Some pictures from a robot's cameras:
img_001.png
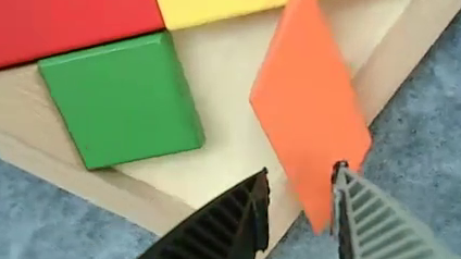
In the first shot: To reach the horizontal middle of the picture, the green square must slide right.
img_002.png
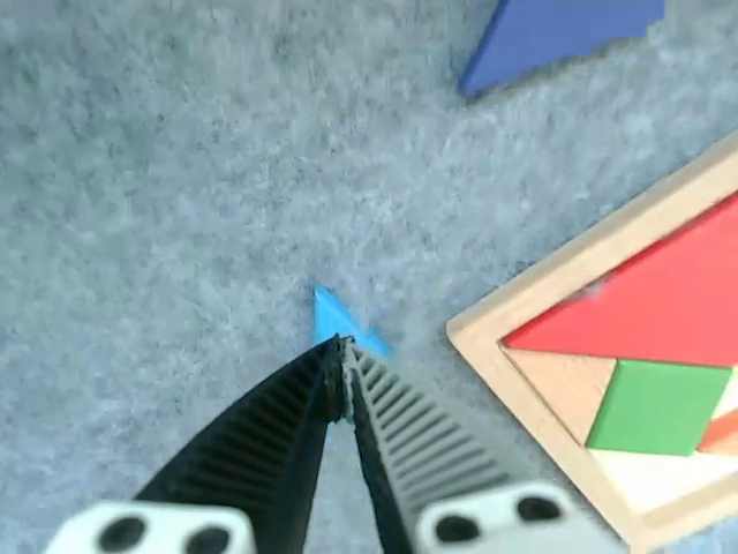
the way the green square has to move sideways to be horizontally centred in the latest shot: left.
